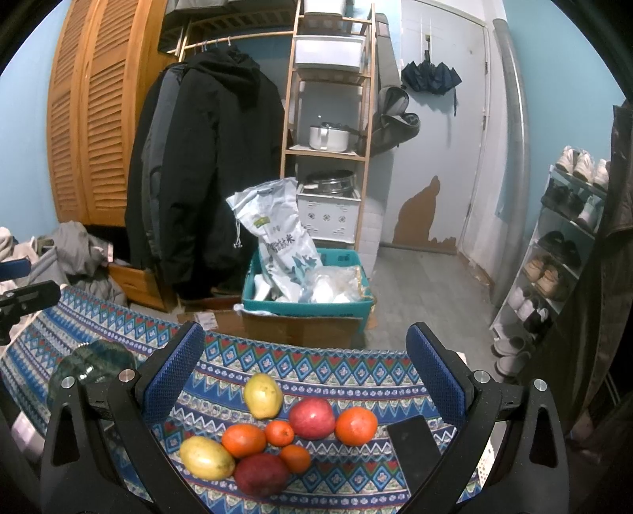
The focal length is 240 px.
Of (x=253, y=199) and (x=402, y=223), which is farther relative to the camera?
(x=402, y=223)

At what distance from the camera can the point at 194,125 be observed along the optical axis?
1.882 ft

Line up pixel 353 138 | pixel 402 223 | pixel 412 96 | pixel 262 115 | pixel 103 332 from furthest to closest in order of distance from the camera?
pixel 402 223
pixel 412 96
pixel 353 138
pixel 262 115
pixel 103 332

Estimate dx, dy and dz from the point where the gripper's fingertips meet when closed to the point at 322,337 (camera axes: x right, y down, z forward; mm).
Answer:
(46, 201, 555)

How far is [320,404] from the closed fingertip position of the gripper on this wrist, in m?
0.252

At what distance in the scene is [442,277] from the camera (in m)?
1.436

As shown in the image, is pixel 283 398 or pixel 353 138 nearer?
pixel 283 398

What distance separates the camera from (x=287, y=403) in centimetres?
36.7

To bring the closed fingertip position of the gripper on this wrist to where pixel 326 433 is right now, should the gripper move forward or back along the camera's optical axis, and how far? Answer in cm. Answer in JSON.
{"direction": "forward", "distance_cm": 15.8}

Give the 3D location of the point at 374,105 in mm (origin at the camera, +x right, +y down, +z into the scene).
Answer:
(255, -559, 758)

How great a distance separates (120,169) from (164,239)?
1.266 ft

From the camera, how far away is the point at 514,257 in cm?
103.3

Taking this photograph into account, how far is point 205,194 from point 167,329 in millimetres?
389

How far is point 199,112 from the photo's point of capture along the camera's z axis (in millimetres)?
569

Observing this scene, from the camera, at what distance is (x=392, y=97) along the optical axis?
718 mm

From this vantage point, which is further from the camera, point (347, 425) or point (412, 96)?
point (412, 96)

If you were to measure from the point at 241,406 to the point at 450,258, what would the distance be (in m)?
1.819

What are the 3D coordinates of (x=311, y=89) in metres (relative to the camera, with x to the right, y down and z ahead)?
(0.023, -0.741, 0.908)

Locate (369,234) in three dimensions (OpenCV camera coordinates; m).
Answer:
(0.328, -0.111, 1.229)

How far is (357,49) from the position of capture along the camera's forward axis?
0.553m

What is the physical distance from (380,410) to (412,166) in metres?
1.537

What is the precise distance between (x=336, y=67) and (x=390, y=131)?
0.298 metres

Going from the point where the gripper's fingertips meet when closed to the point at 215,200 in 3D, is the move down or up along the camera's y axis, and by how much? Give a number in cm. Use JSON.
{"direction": "up", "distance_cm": 20.3}

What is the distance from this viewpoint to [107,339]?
0.416m

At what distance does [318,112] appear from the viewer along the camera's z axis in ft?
3.147

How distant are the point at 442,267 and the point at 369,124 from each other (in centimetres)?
123.9

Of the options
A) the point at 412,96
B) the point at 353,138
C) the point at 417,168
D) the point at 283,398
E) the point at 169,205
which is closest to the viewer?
the point at 283,398
